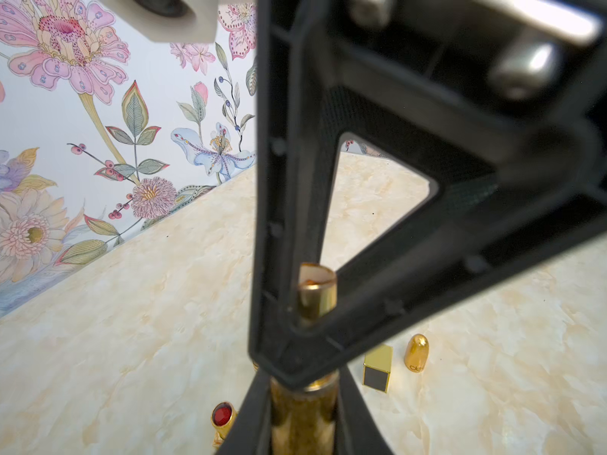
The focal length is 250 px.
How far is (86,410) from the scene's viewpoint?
259 millimetres

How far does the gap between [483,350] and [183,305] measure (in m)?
0.355

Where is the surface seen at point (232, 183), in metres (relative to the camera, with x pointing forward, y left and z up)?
(0.600, 0.167, 0.097)

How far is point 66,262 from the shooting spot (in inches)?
17.21

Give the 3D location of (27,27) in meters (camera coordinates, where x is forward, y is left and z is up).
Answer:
(0.330, 0.363, 0.247)

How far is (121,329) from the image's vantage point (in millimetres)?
327

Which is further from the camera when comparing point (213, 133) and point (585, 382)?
point (213, 133)

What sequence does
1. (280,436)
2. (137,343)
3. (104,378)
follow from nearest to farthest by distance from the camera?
1. (280,436)
2. (104,378)
3. (137,343)

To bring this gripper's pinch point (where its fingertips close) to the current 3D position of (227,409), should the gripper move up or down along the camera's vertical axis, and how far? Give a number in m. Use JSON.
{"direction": "down", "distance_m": 0.078}

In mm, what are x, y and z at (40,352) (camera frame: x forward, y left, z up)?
(313, 319, -142)

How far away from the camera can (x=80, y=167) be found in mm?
415

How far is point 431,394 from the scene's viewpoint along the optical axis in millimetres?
239

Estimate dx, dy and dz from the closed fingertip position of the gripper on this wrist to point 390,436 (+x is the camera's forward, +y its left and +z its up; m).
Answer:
(0.123, -0.073, -0.117)

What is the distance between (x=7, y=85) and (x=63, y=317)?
0.296 m

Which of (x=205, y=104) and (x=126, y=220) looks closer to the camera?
(x=126, y=220)

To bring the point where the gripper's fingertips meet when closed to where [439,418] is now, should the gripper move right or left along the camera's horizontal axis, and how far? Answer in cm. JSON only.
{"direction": "right", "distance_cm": 11.8}

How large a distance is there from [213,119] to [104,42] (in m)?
0.218

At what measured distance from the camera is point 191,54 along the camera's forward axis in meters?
0.504

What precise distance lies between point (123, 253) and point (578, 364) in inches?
24.05

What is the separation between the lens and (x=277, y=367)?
0.065 metres

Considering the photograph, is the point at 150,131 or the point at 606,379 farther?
the point at 150,131

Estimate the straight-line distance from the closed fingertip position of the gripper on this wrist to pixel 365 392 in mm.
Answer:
188

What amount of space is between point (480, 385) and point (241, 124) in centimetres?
64.7

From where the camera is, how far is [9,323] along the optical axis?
13.84 inches

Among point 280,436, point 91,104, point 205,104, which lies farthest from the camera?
point 205,104

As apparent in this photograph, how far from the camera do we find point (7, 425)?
25.5cm

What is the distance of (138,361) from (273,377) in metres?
0.308
